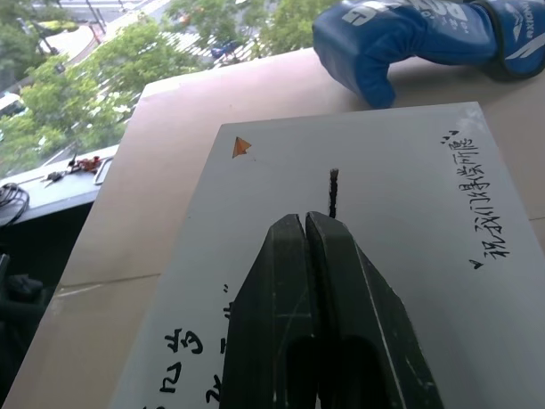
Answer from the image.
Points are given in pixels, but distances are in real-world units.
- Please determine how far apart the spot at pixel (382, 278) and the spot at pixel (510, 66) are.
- around 0.386 m
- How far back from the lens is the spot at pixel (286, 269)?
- around 0.069 m
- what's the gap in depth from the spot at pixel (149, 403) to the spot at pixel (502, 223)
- around 0.021 m
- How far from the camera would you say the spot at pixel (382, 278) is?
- around 0.070 m
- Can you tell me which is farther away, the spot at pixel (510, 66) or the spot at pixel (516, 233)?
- the spot at pixel (510, 66)
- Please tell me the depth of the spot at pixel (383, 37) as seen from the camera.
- around 0.340 m
